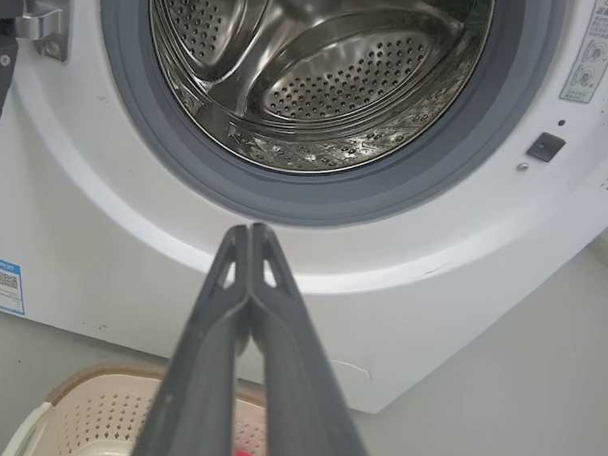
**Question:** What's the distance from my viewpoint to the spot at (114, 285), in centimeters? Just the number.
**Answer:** 45.1

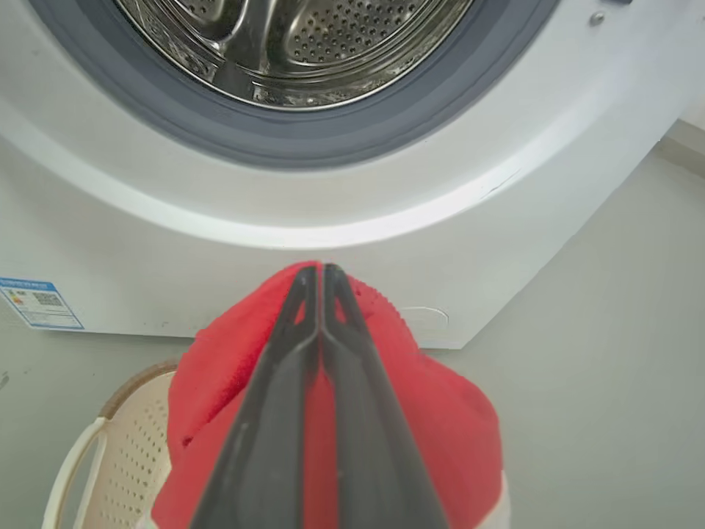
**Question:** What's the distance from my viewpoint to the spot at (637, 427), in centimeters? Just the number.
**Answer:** 57.0

